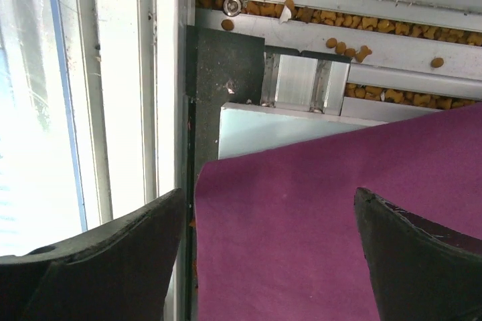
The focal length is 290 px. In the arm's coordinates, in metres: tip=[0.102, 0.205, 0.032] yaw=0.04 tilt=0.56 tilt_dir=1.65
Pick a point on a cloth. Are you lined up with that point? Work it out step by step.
Cloth: at (459, 163)
Where the gripper would land: (270, 179)
Gap right in the picture ≈ 0.108 m
Gap up in the picture ≈ 0.011 m
Picture right, in the arm's axes = (cos(yaw), sin(yaw)) = (cos(0.04), sin(0.04)) = (0.999, 0.040)
Picture up, in the arm's axes = (-sin(yaw), cos(yaw)) = (-0.040, 0.999)
Move = gap right × picture right + gap up × picture up = 0.108 × (0.999, 0.040) + 0.011 × (-0.040, 0.999) = (0.107, 0.015) m
New position = tip + move = (0.102, 0.205) + (0.107, 0.015) = (0.209, 0.220) m
Length of the move = √(0.107² + 0.015²) = 0.108 m
Lined up (within 0.02 m)? 0.108 ≥ 0.02, so no
